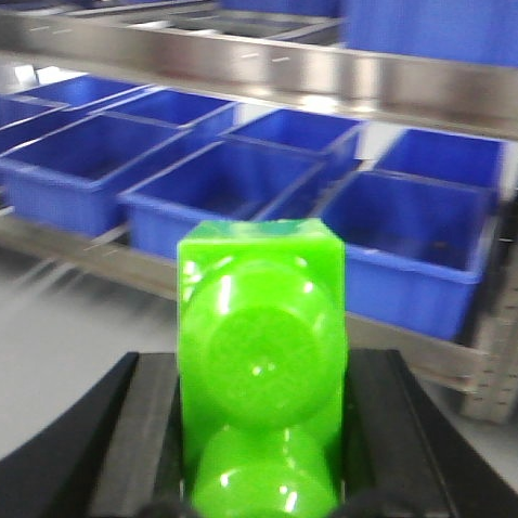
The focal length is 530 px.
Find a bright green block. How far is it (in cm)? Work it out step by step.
Position in the image: (260, 345)
Edges: (178, 368), (346, 368)
Size in the image = 346 - 178 = 168 px
True size ≈ 3.2 cm
Distance = focal length × true size / size in the image = 530 × 3.2 / 168 = 10.1 cm
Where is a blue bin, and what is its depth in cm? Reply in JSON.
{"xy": [406, 296], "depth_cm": 108.2}
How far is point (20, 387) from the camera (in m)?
1.440
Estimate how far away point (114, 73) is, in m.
1.075
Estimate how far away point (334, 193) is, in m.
1.341
